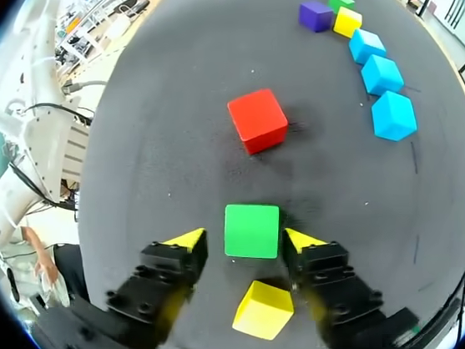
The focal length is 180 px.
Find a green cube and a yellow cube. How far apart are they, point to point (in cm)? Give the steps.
Green cube: at (252, 231), depth ≈ 9.0 cm
Yellow cube: at (263, 309), depth ≈ 7.9 cm
Gap in the image plane ≈ 5.0 cm
Depth gap = 9.0 − 7.9 = 1.1 cm
Total distance = √(gap in the image plane² + depth gap²) = √(5.0² + 1.1²) = 5.1 cm
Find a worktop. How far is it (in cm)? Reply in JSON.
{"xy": [162, 98], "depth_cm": 15.1}
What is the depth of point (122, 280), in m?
0.12
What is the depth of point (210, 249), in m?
0.12
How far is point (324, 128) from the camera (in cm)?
12.8
